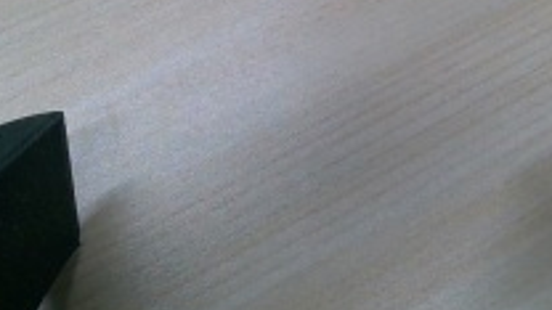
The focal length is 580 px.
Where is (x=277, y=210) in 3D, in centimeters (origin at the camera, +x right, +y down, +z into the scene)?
(0.0, 1.2, 12.8)

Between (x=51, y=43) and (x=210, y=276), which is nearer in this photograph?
(x=210, y=276)

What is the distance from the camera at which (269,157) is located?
134mm

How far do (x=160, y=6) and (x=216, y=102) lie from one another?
1.31 inches

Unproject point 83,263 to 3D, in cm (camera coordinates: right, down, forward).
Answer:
(-4.0, 2.3, 12.4)

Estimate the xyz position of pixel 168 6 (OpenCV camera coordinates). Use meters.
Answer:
(-0.029, -0.040, 0.151)

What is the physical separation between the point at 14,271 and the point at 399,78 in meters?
0.097

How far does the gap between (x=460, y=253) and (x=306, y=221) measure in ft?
0.110

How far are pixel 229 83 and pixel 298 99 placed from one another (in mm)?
18

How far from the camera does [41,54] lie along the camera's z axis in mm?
145

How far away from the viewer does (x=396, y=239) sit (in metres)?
0.126

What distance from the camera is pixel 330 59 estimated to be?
14.5cm

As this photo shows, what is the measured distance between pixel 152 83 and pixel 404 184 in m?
0.065

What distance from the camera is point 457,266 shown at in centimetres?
12.3

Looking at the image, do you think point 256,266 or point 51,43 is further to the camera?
point 51,43

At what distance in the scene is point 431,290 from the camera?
0.399ft

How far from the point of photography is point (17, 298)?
0.084 meters

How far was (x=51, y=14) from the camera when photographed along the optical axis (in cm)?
15.1

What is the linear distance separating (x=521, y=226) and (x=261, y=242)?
0.057 meters

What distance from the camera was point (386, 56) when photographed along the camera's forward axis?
0.145 metres

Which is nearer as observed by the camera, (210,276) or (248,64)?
(210,276)
